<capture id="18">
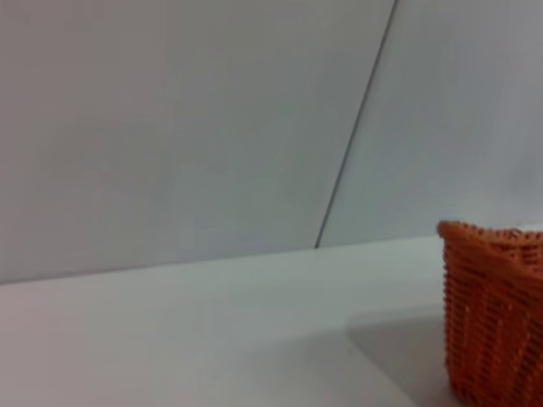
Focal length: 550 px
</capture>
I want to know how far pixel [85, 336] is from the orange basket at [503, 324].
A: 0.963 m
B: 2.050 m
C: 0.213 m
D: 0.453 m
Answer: C: 0.213 m
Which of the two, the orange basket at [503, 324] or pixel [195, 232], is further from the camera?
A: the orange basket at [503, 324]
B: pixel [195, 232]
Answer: B: pixel [195, 232]
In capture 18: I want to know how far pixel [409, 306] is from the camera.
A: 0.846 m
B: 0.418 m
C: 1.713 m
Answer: B: 0.418 m
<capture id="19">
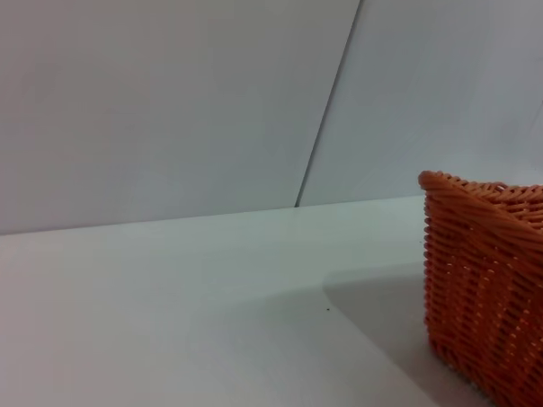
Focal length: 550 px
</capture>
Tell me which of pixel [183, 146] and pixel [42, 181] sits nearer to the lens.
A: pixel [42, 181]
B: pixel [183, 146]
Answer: A: pixel [42, 181]
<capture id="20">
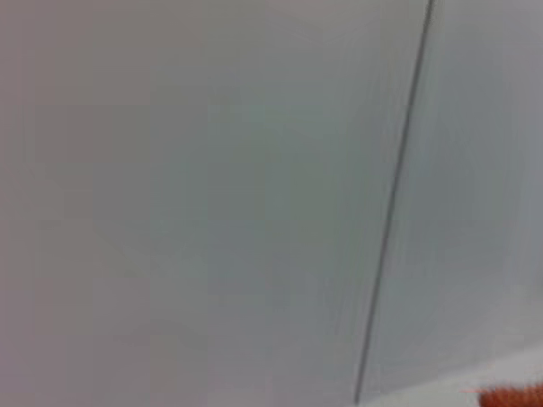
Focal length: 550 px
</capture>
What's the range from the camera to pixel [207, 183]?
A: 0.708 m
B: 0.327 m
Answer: B: 0.327 m
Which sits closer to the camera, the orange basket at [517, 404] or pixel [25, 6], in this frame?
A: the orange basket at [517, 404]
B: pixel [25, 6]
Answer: B: pixel [25, 6]
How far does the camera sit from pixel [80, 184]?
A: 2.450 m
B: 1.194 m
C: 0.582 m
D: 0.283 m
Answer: D: 0.283 m
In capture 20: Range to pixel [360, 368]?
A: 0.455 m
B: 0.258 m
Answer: A: 0.455 m
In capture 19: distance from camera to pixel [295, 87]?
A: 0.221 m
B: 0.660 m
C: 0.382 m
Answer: C: 0.382 m
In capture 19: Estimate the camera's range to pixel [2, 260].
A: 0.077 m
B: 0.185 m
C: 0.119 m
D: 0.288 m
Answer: D: 0.288 m
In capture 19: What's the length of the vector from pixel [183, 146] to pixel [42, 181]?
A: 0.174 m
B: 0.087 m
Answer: B: 0.087 m
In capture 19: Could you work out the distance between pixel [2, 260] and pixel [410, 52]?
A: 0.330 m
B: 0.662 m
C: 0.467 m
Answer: A: 0.330 m
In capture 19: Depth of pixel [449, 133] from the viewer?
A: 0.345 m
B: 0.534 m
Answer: B: 0.534 m
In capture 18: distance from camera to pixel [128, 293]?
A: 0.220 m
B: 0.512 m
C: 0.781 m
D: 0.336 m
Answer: D: 0.336 m
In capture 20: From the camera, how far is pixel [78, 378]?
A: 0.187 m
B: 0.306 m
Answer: B: 0.306 m
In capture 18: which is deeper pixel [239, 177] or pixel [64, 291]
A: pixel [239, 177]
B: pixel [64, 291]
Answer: A: pixel [239, 177]
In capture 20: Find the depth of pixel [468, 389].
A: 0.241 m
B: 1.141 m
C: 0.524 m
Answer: C: 0.524 m
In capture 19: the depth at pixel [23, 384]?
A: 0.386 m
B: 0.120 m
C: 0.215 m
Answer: C: 0.215 m
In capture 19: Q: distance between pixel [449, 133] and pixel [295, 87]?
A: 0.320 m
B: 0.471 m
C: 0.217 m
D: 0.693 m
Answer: C: 0.217 m
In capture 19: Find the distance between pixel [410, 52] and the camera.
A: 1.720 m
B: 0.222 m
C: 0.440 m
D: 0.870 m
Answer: C: 0.440 m
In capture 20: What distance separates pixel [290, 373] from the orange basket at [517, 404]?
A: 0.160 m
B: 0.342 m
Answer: A: 0.160 m
